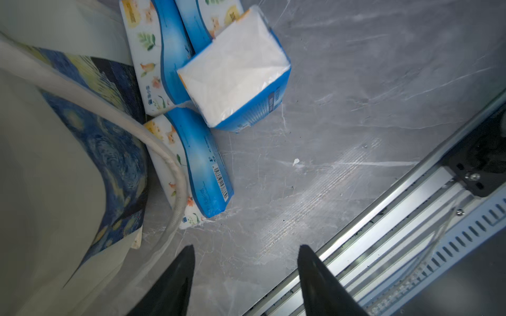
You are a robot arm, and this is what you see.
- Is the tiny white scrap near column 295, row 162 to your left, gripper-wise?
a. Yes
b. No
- b.
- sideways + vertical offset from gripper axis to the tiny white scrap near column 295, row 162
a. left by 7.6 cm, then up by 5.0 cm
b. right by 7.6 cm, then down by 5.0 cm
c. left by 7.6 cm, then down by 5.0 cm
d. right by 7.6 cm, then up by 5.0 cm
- b.
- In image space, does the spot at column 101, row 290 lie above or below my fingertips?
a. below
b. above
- a.
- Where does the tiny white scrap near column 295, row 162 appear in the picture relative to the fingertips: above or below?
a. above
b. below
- a.
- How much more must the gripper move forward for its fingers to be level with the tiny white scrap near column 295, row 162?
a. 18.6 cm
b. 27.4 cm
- a.
